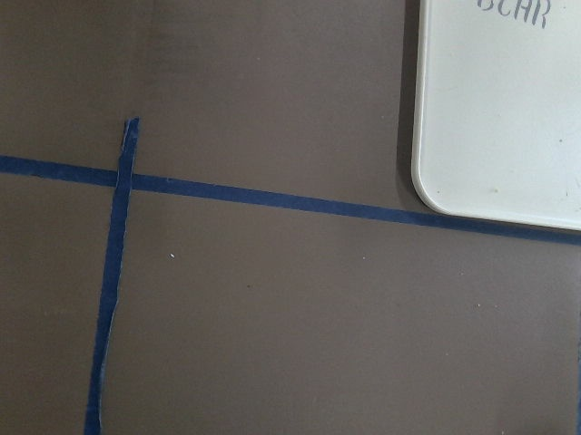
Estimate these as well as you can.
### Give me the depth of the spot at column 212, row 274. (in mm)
Roughly 274 millimeters.

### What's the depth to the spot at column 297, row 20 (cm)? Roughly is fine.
Estimated at 30 centimeters.

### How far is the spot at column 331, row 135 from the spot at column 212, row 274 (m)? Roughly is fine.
About 0.13 meters, straight-line.

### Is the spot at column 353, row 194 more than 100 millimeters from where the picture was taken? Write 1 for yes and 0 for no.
1

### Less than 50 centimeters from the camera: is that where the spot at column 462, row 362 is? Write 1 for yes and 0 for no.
1

